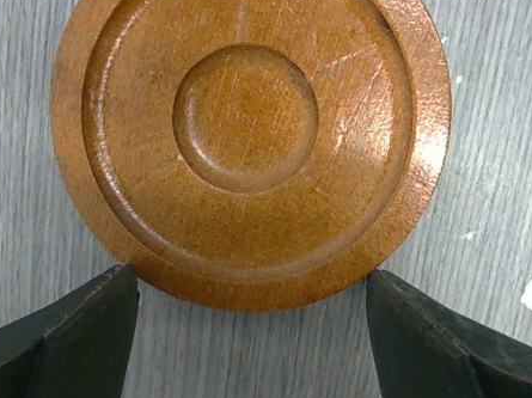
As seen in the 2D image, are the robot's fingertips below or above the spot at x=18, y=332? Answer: above
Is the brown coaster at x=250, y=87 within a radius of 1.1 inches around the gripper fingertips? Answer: no
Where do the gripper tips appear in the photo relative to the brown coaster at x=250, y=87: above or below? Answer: below
